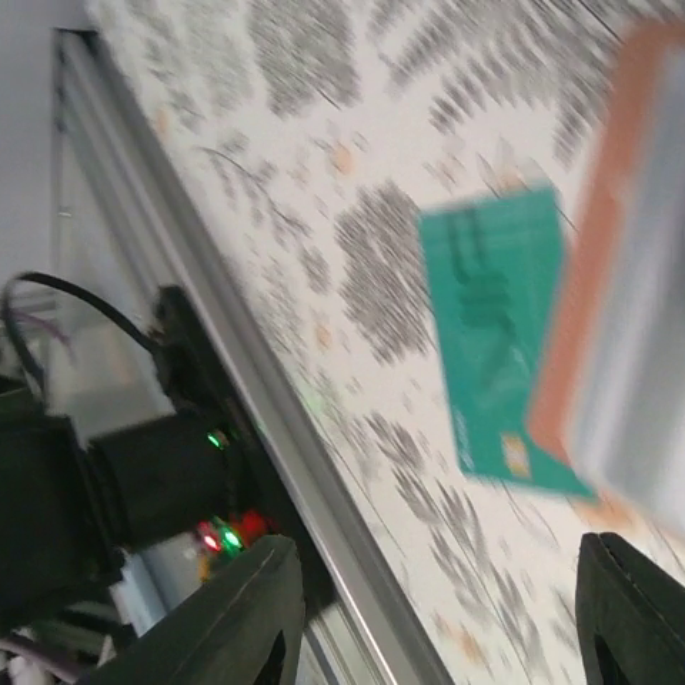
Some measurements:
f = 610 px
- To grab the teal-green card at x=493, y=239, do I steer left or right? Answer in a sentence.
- Relative to my fingers, the teal-green card is on my right.
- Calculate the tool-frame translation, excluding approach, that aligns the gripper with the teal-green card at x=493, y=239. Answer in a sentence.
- Aligning the claw with the teal-green card at x=493, y=239 in the end effector's frame takes 1.1 cm right and 2.6 cm up.
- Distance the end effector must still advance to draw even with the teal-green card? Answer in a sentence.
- In the gripper's forward direction, the gap from the tips to the teal-green card measures 9.5 cm.
